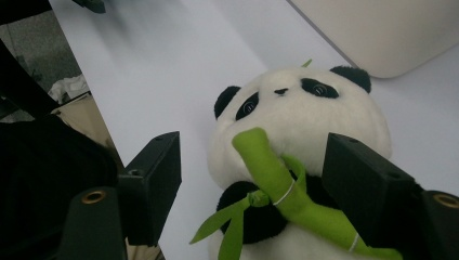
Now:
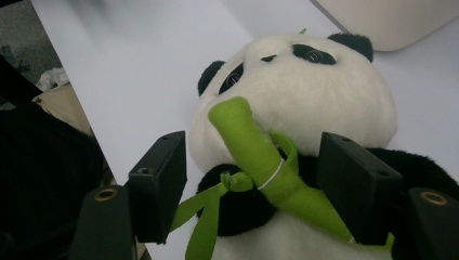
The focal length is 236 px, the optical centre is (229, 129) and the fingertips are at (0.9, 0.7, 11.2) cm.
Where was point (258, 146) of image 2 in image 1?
[274, 169]
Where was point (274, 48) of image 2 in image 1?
[285, 82]
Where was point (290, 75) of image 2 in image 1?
[300, 108]
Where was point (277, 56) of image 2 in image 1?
[288, 90]
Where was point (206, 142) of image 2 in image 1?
[225, 161]
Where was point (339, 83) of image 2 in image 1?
[341, 116]
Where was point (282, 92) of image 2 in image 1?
[293, 123]
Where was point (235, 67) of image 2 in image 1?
[250, 95]
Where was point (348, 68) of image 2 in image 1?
[348, 101]
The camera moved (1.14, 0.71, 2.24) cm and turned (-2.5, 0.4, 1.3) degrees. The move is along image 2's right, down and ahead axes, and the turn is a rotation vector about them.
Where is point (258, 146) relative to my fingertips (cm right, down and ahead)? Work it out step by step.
Match in image 1: (274, 169)
Lens distortion: small, but there's too little parallax to triangulate reliably
Depth by eye ~ 10.6 cm
Right of the camera = (x - centre x) * depth / focal length = (258 - 229) * 10.6 / 236 = 1.3 cm
Down from the camera = (y - centre y) * depth / focal length = (146 - 129) * 10.6 / 236 = 0.8 cm
Offset = (right, down, depth) - fingertips = (1.3, 0.8, 10.6) - (0.9, 0.7, 11.2) = (0.4, 0.1, -0.6) cm
Would the fingertips close on that exact spot? yes
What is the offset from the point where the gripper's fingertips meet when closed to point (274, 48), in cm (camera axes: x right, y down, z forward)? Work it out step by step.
Match in image 1: (285, 82)
Lens distortion: small
With the camera's turn undone = (285, 82) rotated by (2.5, -0.4, -1.3) degrees = (283, 70)
Disparity in y = 70 - 48 = 22 px
Pixels from centre = 70 - 129 = -59 px
Depth = (focal length * move down - pixels from centre * move ahead) / disparity = (236 * 0.71 - (-59) * 2.24) / 22 = (167.56 - (-132.16)) / 22 = 299.72 / 22 = 13.6 cm
Right of the camera = (x - centre x) * depth / focal length = (274 - 229) * 13.6 / 236 = 2.6 cm
Down from the camera = (y - centre y) * depth / focal length = (48 - 129) * 13.6 / 236 = -4.7 cm
Offset = (right, down, depth) - fingertips = (2.6, -4.7, 13.6) - (0.9, 0.7, 11.2) = (1.7, -5.4, 2.4) cm
Would the fingertips close on that exact spot? no
